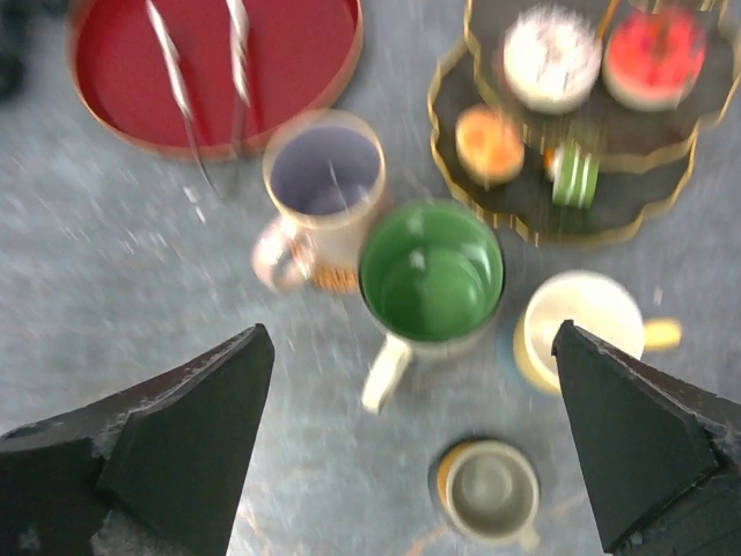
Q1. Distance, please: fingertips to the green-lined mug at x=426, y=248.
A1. It measures 0.233 meters.

